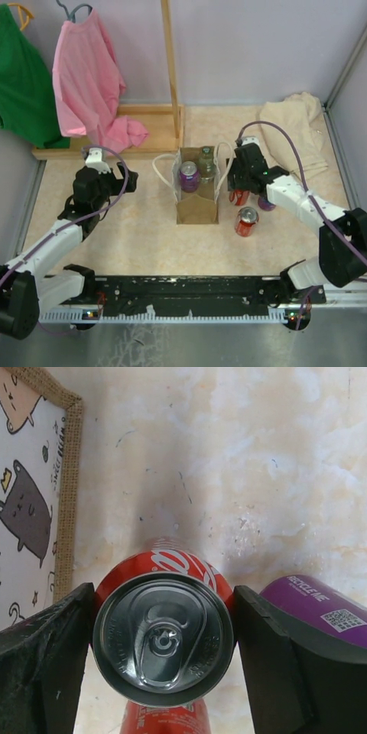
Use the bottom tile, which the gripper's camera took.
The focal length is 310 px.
If I wanted my jaws lined up with the purple can @ (340, 620), how far would I slide sideways?
[A] 3.2 in to the left [B] 3.2 in to the right
B
Distance, please: fingertips to the red aluminium soda can @ (162, 641).
[A] 0.3 in [B] 1.4 in [C] 0.6 in
B
